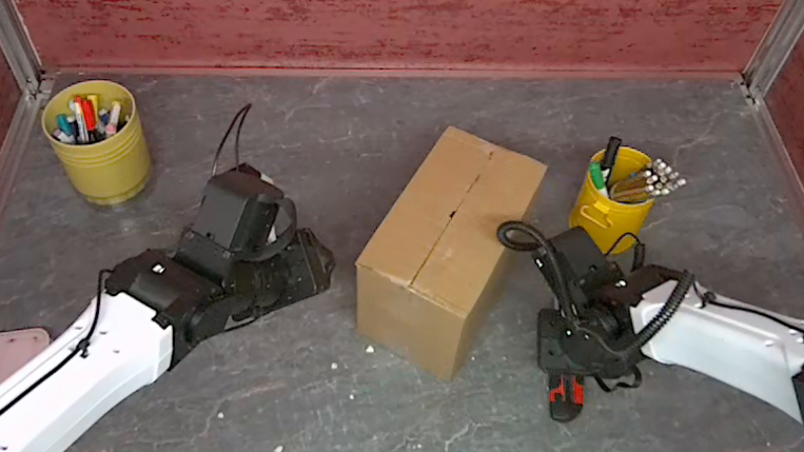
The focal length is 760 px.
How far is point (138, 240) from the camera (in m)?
1.048
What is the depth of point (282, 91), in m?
1.209
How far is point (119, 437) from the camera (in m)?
0.870
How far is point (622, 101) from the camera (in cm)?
121.1
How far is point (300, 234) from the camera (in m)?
0.740
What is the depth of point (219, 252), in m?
0.627
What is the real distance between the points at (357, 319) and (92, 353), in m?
0.446
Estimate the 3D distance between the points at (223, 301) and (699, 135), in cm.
84.8
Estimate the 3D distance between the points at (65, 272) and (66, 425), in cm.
55.4
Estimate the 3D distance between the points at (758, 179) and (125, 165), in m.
0.891
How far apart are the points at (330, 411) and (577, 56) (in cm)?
69.8
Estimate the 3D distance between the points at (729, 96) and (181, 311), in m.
0.983
